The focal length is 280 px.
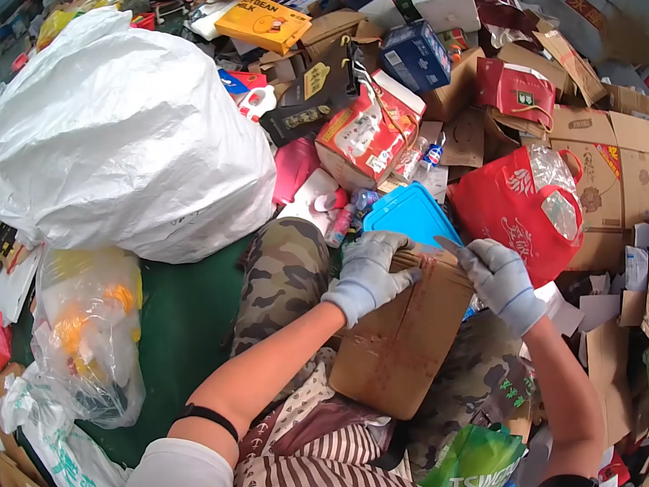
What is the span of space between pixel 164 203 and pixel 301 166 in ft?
1.947

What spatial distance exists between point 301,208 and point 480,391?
28.21 inches

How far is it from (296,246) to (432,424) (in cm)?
37.7

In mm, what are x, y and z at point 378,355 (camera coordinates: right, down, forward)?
(86, 183, 422)

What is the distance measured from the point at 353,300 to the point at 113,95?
1.490 feet

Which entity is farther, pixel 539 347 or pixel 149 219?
pixel 149 219

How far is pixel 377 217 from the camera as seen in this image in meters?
0.751

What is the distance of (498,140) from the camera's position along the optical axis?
891 mm

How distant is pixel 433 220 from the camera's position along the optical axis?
0.791m

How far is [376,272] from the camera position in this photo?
355mm

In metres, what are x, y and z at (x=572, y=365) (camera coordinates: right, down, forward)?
(0.284, 0.141, 0.202)

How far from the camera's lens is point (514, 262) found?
0.899ft

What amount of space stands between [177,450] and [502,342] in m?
0.476

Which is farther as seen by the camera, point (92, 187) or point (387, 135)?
point (387, 135)

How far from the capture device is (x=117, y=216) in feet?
1.253

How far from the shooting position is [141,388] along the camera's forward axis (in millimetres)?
544

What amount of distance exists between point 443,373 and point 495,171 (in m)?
0.654

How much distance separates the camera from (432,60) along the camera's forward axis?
755mm

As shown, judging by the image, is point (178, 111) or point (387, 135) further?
point (387, 135)

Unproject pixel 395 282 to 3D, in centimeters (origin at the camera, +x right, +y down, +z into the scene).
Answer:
(9.4, 5.2, 36.1)

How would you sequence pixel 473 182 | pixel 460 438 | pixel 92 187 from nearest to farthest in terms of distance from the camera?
pixel 92 187 → pixel 460 438 → pixel 473 182

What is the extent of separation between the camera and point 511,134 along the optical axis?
78.2 cm

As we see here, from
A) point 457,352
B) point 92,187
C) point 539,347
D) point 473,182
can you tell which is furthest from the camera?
point 473,182
